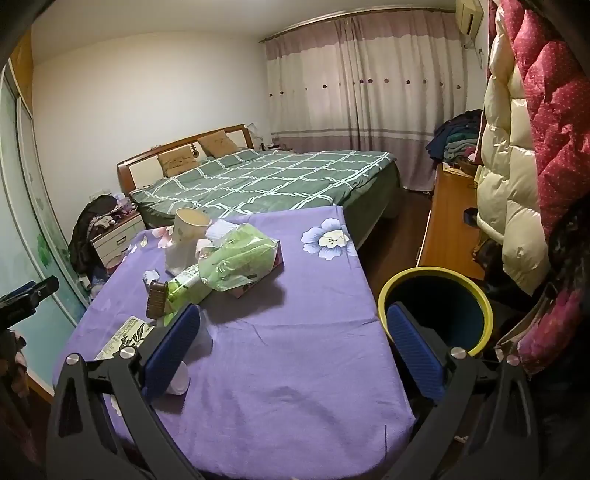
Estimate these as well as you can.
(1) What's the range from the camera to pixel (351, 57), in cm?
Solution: roughly 214.4 cm
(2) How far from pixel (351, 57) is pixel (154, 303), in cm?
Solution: roughly 325.9 cm
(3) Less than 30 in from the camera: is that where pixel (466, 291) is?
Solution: yep
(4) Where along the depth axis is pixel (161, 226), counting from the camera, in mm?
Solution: roughly 1568 mm
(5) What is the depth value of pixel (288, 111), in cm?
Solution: roughly 308.6 cm
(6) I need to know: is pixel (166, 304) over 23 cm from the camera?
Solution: yep
